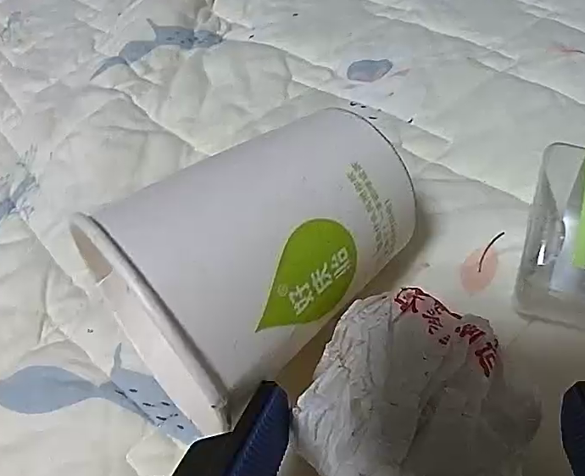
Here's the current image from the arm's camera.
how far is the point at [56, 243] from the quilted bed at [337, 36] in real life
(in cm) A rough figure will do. 18 centimetres
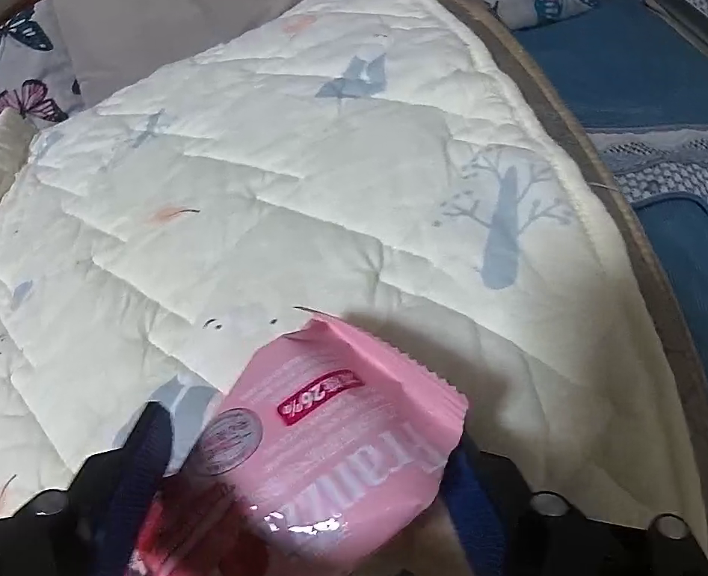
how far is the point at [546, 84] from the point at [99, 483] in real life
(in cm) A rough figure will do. 25 centimetres
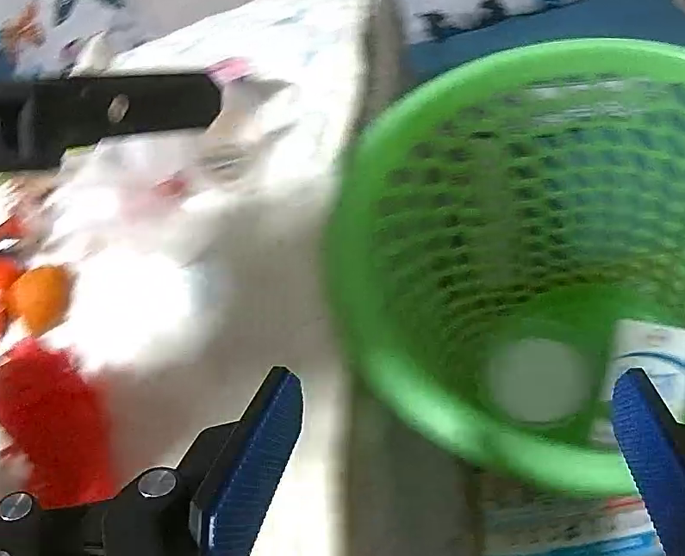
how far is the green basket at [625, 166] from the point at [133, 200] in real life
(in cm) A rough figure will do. 33 centimetres
